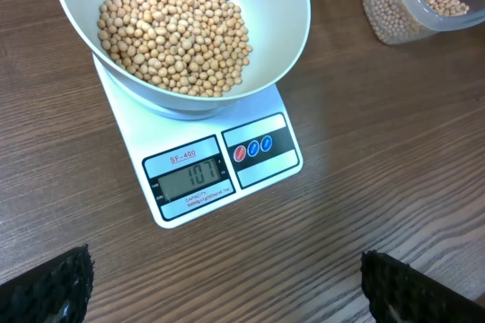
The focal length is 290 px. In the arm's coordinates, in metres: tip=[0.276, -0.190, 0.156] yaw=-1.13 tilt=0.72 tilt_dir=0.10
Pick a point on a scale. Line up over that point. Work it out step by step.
Scale: pixel (210, 155)
Going straight down, the gripper lands at: (178, 240)
Offset right in the image ≈ 0.022 m
Offset up in the image ≈ 0.074 m
Image right, in the arm's axes = (cos(yaw), sin(yaw)) = (cos(-1.13), sin(-1.13)) = (0.427, -0.904)
Image up, in the arm's axes = (-sin(yaw), cos(yaw)) = (0.904, 0.427)
Move = offset right · image right + offset up · image up = 0.022 · (0.427, -0.904) + 0.074 · (0.904, 0.427) = (0.076, 0.012) m
Goal = tip + move = (0.276, -0.190) + (0.076, 0.012) = (0.352, -0.178) m
Distance to move = √(0.076² + 0.012²) = 0.077 m
Lined up before the move (within 0.02 m)? 0.077 ≥ 0.02, so no
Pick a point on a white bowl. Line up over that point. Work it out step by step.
White bowl: pixel (278, 18)
Going straight down, the gripper lands at: (178, 240)
Offset right in the image ≈ 0.064 m
Offset up in the image ≈ 0.180 m
Image right, in the arm's axes = (cos(yaw), sin(yaw)) = (cos(-1.13), sin(-1.13)) = (0.427, -0.904)
Image up, in the arm's axes = (-sin(yaw), cos(yaw)) = (0.904, 0.427)
Move = offset right · image right + offset up · image up = 0.064 · (0.427, -0.904) + 0.180 · (0.904, 0.427) = (0.190, 0.019) m
Goal = tip + move = (0.276, -0.190) + (0.190, 0.019) = (0.466, -0.171) m
Distance to move = √(0.190² + 0.019²) = 0.191 m
Lined up before the move (within 0.02 m)? 0.191 ≥ 0.02, so no
